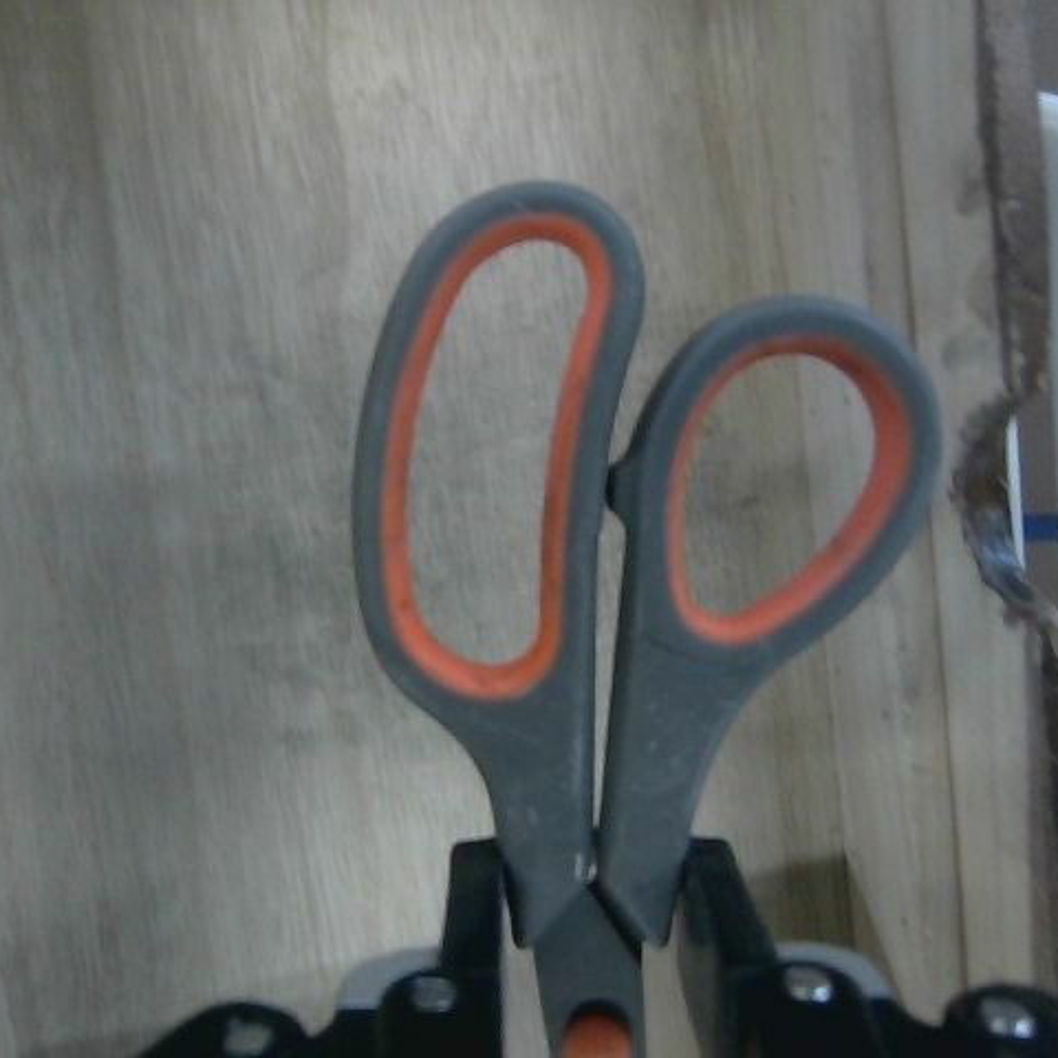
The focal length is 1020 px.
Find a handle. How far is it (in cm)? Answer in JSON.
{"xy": [521, 715], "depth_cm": 14.0}
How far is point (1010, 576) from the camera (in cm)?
20.1
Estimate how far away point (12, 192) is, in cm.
21.7
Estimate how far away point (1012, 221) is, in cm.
18.2
